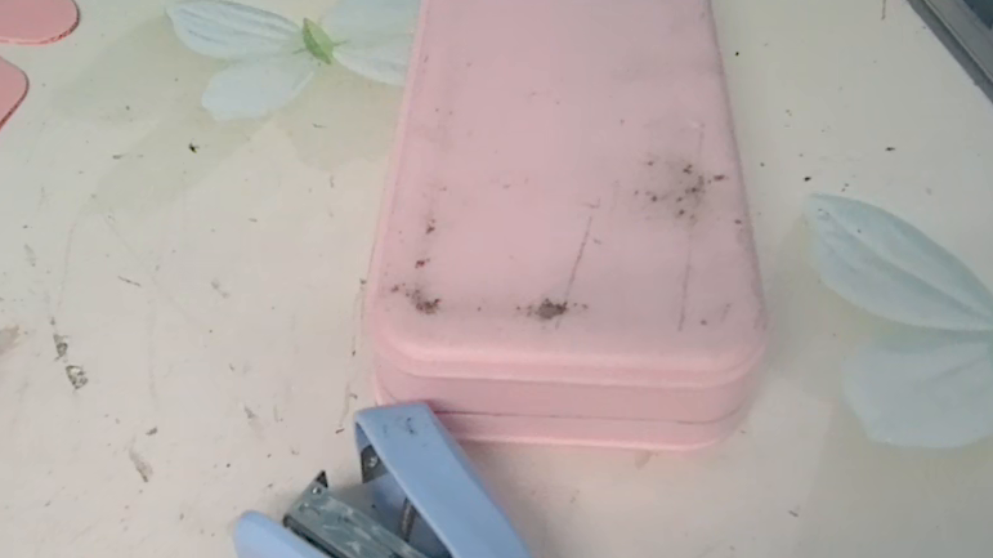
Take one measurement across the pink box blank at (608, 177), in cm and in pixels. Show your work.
True span ≈ 8.6 cm
Opposite edges: (389, 177), (741, 177)
Span in pixels = 741 − 389 = 352 px
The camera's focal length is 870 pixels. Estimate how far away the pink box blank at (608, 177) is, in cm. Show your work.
Distance from the camera = focal length × true span ÷ span in pixels = 870 × 8.6 ÷ 352 = 21.3 cm
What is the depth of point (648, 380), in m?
0.182
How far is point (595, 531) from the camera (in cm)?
19.1
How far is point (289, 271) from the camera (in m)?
0.248
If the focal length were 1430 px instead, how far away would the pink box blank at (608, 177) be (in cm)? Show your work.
Distance from the camera = focal length × true span ÷ span in pixels = 1430 × 8.6 ÷ 352 = 34.9 cm
